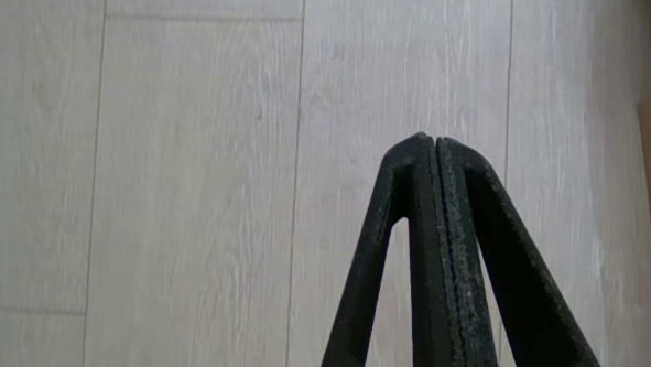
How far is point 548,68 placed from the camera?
68.8 centimetres

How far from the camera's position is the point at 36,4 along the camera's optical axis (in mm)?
749

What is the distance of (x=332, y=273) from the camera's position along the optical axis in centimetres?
69.8

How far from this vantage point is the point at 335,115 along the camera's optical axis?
2.330 ft

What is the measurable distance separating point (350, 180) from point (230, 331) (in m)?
0.19

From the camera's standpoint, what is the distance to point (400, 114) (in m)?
0.70

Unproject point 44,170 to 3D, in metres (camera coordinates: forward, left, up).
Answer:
(0.740, 0.282, 0.013)

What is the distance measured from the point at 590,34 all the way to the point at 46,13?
1.794ft

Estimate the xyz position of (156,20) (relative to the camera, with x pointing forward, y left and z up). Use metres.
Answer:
(0.735, 0.169, 0.164)

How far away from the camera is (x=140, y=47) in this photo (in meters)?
0.74

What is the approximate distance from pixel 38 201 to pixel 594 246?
0.55 metres

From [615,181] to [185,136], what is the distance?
1.391 feet

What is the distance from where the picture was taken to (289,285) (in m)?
0.70

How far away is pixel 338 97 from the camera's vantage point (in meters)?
0.71

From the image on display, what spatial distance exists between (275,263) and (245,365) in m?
0.10

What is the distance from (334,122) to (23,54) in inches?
12.82

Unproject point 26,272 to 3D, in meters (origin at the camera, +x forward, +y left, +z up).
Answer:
(0.737, 0.299, -0.090)

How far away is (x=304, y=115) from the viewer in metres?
0.71
